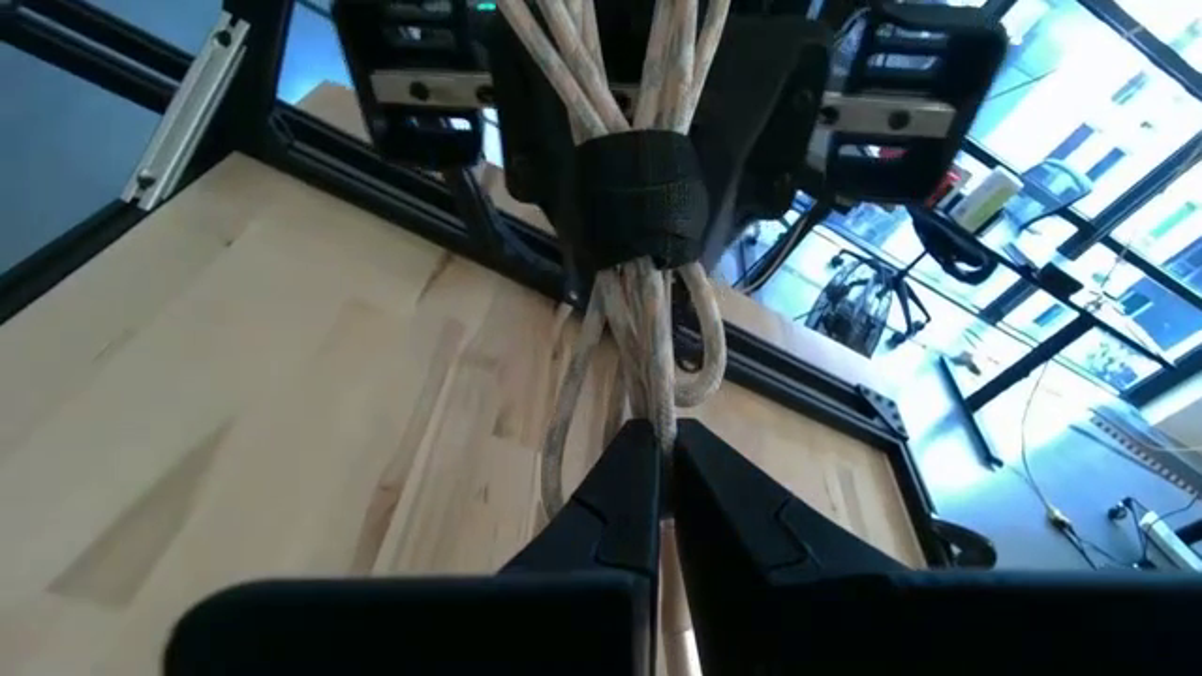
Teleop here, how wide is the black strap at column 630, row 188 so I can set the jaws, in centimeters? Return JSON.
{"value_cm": 2.2}
